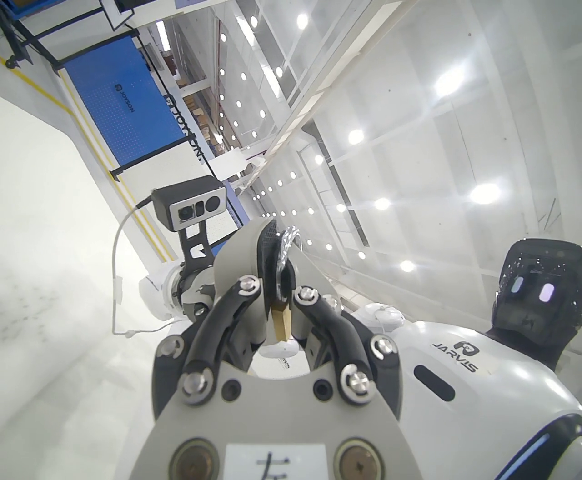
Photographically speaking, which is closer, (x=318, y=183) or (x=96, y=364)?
(x=96, y=364)

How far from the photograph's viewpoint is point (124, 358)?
1.188ft

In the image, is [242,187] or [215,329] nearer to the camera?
[215,329]

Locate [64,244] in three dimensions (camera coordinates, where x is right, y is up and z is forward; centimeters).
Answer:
(-37.7, -0.8, 35.3)

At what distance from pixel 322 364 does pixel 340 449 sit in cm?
3.3

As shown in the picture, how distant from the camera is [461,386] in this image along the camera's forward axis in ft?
0.96

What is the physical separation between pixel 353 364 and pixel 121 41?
396.0 cm

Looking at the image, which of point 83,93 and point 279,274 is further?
point 83,93

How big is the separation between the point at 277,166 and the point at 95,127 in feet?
15.64

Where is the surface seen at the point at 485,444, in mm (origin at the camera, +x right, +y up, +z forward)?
(259, -261, 238)

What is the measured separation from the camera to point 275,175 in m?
6.96

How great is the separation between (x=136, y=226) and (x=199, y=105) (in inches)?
200.13

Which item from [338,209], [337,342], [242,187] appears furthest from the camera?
[242,187]

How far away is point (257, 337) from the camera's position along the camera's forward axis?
3.93 inches

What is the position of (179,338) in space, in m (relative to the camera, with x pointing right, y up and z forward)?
(-0.037, -0.036, 0.077)

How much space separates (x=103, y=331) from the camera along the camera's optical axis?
34.5 cm

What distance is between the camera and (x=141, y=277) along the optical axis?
57.3cm

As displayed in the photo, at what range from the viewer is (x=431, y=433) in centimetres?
27.9

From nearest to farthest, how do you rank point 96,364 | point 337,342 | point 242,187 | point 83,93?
1. point 337,342
2. point 96,364
3. point 83,93
4. point 242,187

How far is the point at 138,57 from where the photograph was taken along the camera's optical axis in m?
2.50

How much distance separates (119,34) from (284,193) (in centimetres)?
526.7

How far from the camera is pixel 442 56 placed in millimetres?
2600

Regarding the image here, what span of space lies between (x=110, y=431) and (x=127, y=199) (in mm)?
3120
